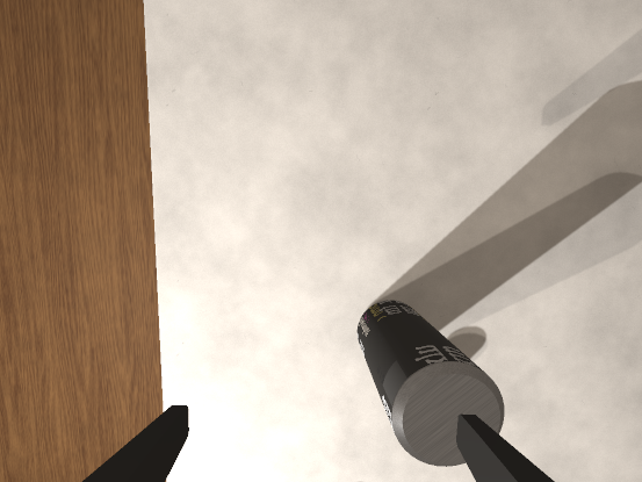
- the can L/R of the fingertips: Right
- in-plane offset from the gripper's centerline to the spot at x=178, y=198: Left: 11 centimetres and up: 8 centimetres
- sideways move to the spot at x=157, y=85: Left: 12 centimetres
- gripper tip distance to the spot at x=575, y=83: 31 centimetres
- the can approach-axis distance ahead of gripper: 4 centimetres
